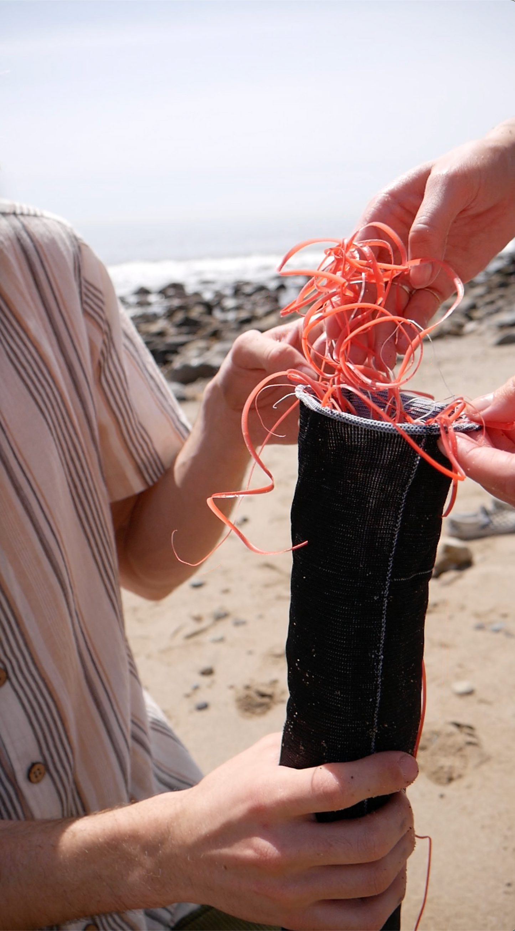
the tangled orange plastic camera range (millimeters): 662
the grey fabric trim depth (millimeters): 558
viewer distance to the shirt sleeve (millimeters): 801
